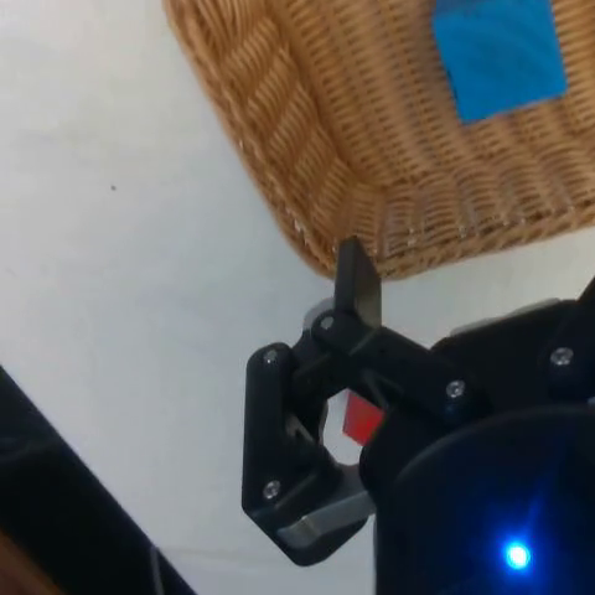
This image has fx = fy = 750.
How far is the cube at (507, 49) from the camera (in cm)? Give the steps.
Physical size ≈ 4.8 cm
Edges: (441, 64), (557, 39)
Size in pixels = √((557 − 441)² + (64 − 39)²) = 119 px
Depth = focal length × physical size / size in pixels = 750 × 4.8 / 119 = 30.3 cm
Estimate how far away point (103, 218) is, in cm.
47.8
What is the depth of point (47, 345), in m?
0.554
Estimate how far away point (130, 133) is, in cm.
43.8
